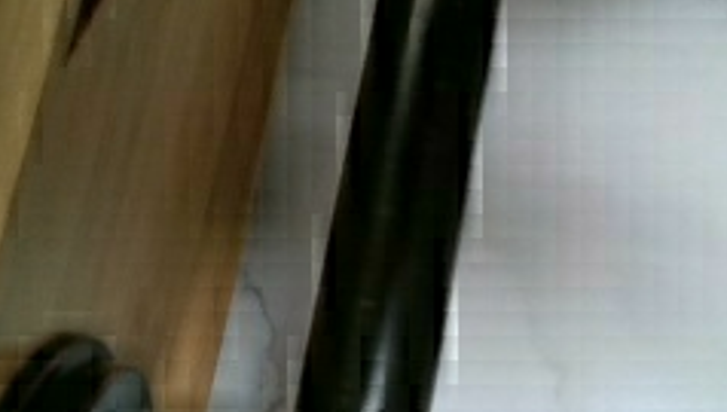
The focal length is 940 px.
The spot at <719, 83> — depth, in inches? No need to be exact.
9in

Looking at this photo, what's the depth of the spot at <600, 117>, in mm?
240mm

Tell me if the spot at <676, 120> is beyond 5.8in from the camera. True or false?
true

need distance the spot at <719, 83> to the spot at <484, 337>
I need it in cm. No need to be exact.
9cm

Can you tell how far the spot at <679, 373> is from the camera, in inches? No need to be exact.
9in

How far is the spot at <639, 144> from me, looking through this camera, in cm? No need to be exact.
24cm

